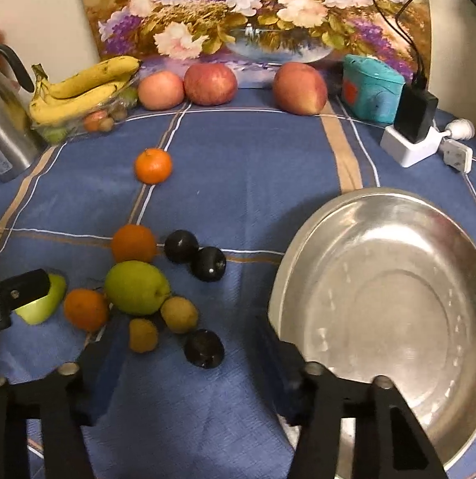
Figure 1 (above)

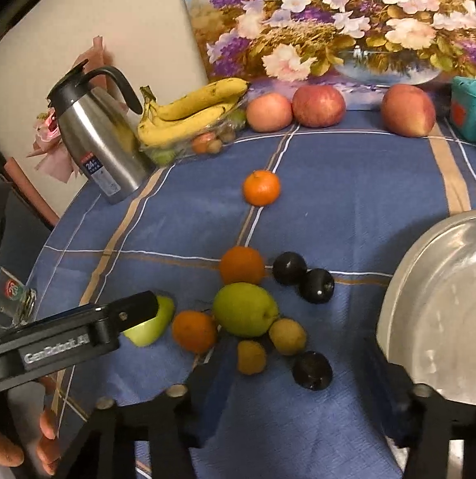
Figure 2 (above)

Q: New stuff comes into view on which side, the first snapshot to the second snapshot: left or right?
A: left
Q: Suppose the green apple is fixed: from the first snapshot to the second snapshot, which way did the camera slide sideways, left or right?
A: left
